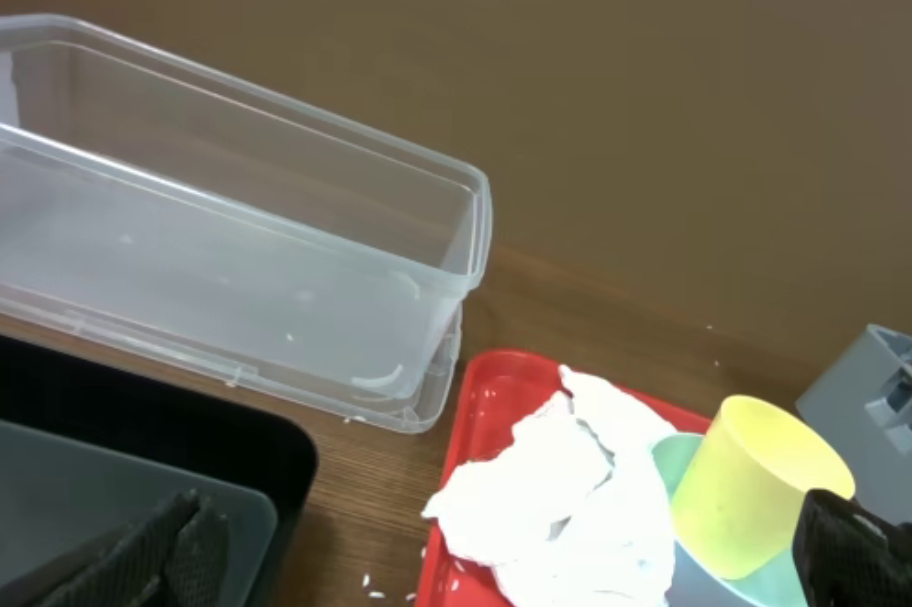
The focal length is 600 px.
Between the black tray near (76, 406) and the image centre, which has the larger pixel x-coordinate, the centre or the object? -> The centre.
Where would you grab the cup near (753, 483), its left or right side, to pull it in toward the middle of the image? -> Left.
